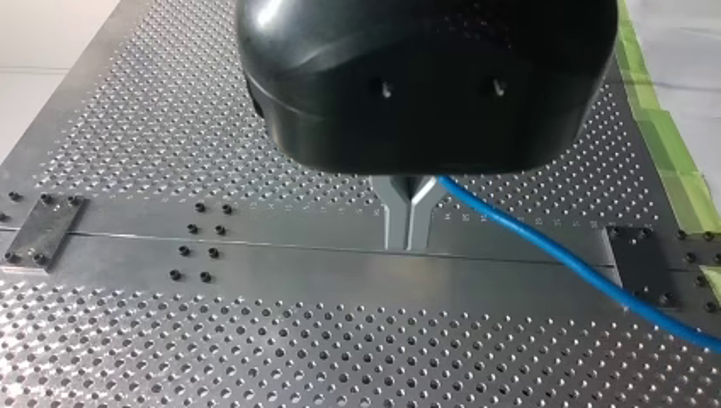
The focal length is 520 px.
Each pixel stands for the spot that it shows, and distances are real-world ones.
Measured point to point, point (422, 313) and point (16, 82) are 192.6 cm apart.
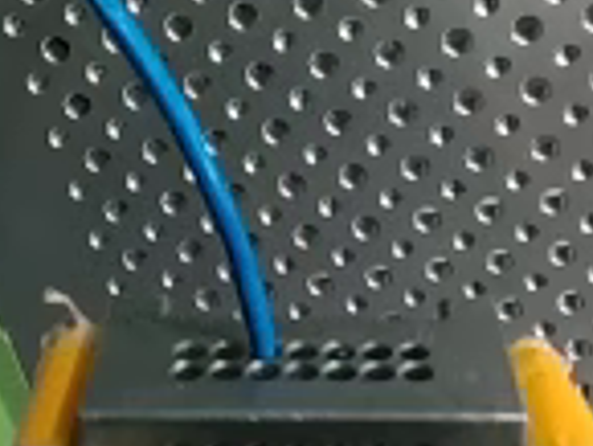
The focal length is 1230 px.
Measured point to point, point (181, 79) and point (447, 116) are 8.2 cm apart.
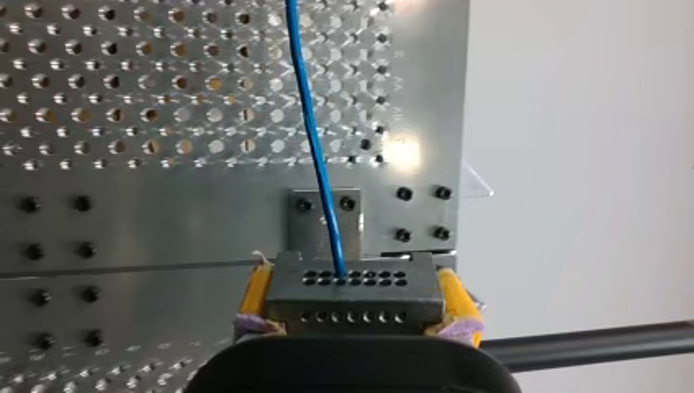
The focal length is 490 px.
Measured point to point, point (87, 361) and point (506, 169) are 33.4 cm apart.
